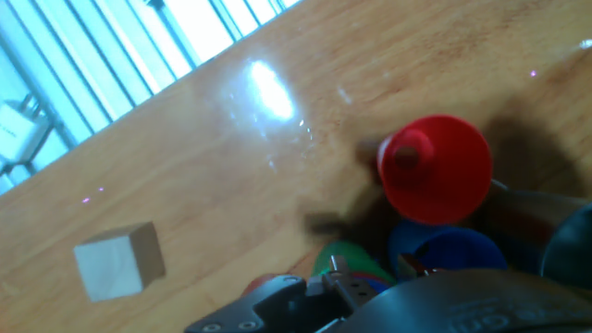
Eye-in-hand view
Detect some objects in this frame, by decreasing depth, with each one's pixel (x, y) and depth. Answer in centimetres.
red plastic cup: [437, 169]; 37.1 cm
blue plastic cup: [451, 248]; 36.6 cm
white plastic device: [20, 134]; 36.2 cm
white wooden block: [121, 262]; 34.3 cm

